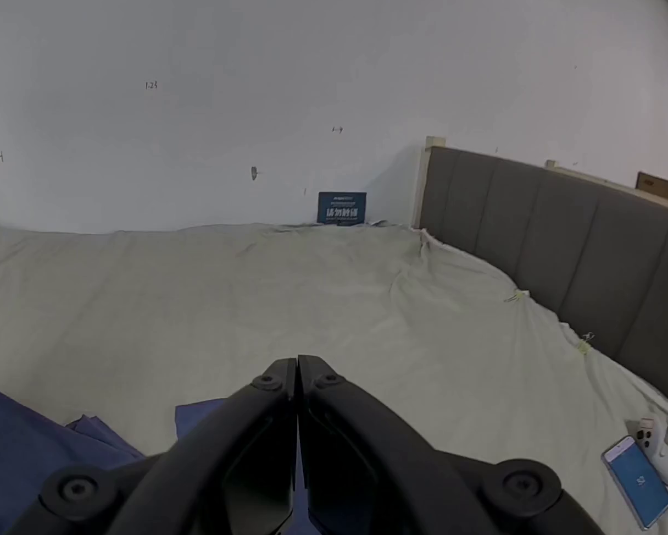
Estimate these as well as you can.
What's the depth of point (x=517, y=121) in this frame, in metres? Leave out the unit.
1.169
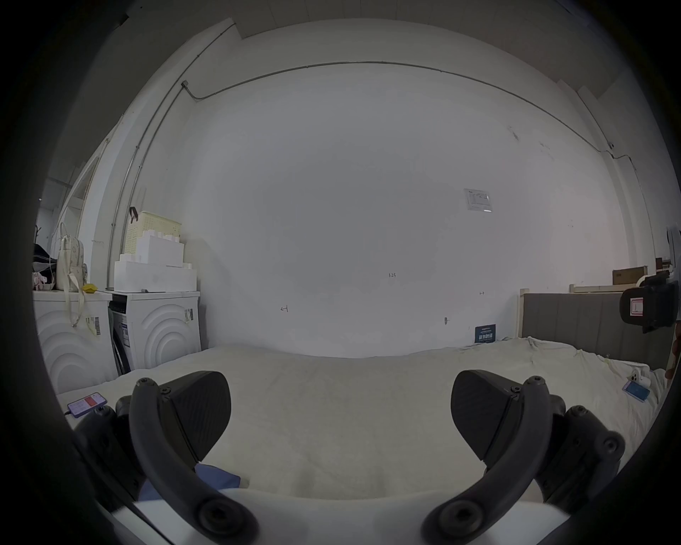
What's the depth of point (x=345, y=360) in this frame, in metres? Leave out the unit.
1.009
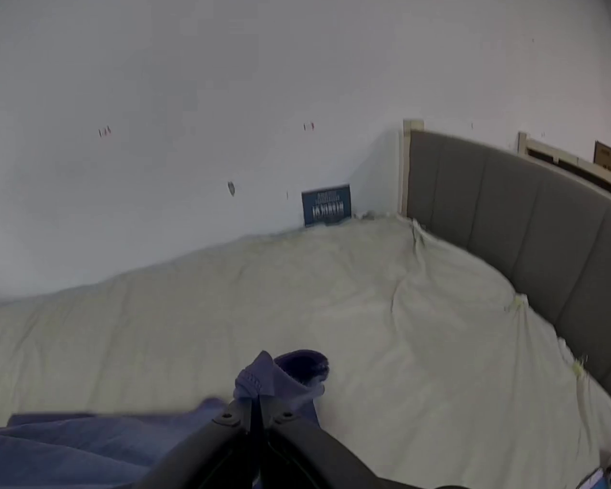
What's the depth of point (x=122, y=352) in this frame, in metres? Leave out the unit.
0.454
